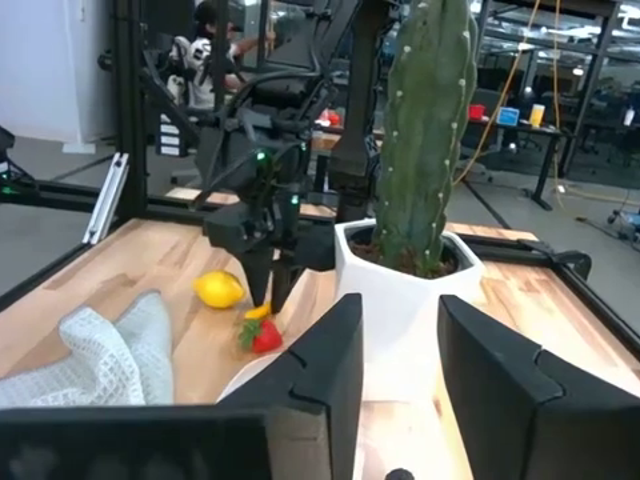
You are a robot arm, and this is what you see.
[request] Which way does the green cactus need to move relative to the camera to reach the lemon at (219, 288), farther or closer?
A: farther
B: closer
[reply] A
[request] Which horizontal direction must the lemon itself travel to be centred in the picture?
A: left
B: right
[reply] B
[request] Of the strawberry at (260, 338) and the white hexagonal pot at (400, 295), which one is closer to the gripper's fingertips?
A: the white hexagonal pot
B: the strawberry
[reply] A
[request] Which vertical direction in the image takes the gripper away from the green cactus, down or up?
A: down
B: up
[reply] A
